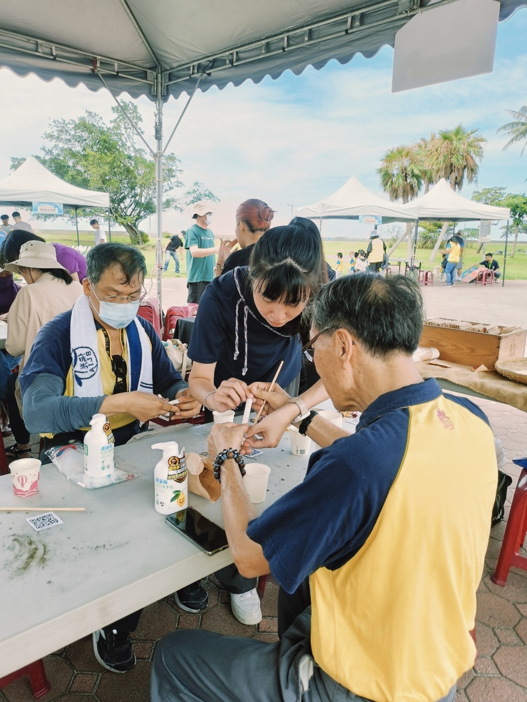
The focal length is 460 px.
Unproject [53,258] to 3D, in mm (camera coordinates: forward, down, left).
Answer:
(3434, -688, 1562)

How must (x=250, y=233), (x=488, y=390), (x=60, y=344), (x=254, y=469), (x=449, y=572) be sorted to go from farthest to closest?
(x=250, y=233), (x=488, y=390), (x=60, y=344), (x=254, y=469), (x=449, y=572)

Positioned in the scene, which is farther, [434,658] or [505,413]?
[505,413]

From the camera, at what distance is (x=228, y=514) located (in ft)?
3.76

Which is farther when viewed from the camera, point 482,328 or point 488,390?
point 482,328

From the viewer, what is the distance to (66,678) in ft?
5.90

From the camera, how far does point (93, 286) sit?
6.47 feet

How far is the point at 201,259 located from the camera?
6617 mm

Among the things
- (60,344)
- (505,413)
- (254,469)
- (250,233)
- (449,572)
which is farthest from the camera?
(505,413)

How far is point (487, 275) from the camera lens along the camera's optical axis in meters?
20.4

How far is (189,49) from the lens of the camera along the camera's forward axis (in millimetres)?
4660

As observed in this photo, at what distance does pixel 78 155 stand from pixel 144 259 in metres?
26.3

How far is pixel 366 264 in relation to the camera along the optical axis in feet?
50.2

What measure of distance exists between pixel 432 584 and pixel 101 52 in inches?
221

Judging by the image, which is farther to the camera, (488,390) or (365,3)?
(365,3)

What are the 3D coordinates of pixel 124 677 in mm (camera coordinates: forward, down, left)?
(1790, 1267, 537)

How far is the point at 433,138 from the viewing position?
33.2 metres

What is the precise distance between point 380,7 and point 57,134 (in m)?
26.5

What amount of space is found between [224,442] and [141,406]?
1.69ft

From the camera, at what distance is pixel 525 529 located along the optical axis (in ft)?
8.11

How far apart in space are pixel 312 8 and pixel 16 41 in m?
2.73

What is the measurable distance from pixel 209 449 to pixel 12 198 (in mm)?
9945

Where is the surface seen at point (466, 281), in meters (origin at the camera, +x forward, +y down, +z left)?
(20.42, -3.10, -8.97)
